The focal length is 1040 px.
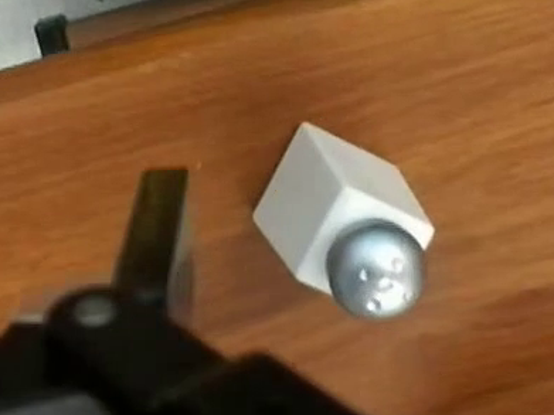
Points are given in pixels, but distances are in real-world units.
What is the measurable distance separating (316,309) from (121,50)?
0.107 metres

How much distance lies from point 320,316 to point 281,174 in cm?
5.3

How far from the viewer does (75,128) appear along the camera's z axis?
32.7 cm

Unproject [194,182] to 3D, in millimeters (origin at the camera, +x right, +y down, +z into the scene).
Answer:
(-26, -9, 337)

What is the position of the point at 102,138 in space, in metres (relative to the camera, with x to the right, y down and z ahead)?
(-0.055, -0.022, 0.328)

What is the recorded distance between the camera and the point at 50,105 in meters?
0.324

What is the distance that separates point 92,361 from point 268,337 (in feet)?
0.807

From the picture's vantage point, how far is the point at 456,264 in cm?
35.4

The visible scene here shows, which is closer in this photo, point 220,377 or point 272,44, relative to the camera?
point 220,377

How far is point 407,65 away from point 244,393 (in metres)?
0.251

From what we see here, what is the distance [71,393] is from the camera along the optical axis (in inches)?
4.36

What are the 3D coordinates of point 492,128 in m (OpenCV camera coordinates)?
(0.072, -0.027, 0.344)

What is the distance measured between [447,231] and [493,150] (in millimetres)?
31

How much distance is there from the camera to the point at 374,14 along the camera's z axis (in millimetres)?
329

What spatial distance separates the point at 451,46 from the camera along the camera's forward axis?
13.15 inches

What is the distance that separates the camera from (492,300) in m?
0.359

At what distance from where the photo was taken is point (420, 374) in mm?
363

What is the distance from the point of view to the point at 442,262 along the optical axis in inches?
13.91

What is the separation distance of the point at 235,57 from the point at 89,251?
0.255 feet
